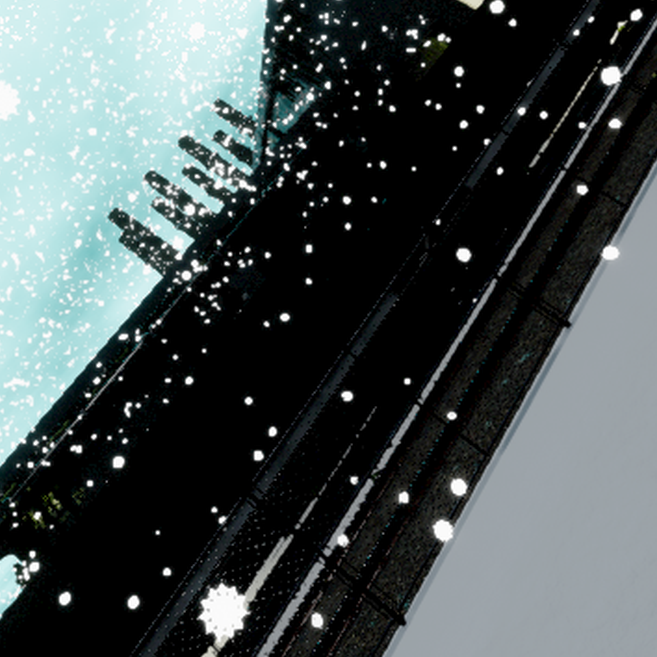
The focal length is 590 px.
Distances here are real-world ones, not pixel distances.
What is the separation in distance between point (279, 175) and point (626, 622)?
29528mm

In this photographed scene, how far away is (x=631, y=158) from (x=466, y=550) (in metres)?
6.88

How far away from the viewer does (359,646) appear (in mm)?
7691

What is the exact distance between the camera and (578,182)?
12.4 meters

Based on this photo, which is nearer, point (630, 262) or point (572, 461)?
point (572, 461)

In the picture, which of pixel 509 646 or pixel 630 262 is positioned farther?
pixel 630 262

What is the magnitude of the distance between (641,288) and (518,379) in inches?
80.7

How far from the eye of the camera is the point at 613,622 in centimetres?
482

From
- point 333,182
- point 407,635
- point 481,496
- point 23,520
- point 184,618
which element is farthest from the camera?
point 23,520

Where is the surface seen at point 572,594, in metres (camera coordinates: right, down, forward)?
(1.77, 1.92, 5.17)

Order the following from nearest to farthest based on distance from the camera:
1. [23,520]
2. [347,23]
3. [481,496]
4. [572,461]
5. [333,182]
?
[572,461] → [481,496] → [333,182] → [23,520] → [347,23]

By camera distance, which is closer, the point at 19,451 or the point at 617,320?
the point at 617,320

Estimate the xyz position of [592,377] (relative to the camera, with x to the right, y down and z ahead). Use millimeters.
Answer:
(2696, 424, 6807)

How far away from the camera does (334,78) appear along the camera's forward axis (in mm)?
34306

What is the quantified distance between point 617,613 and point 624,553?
1.39ft

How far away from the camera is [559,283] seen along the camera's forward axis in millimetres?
9370

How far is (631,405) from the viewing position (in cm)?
586

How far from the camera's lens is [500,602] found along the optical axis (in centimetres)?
576

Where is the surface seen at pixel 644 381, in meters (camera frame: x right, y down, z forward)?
(2.78, 0.39, 5.93)

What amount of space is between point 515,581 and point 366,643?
263 cm

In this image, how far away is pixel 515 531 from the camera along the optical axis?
6.30 meters

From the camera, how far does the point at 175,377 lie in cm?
2957

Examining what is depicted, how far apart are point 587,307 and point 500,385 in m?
1.57
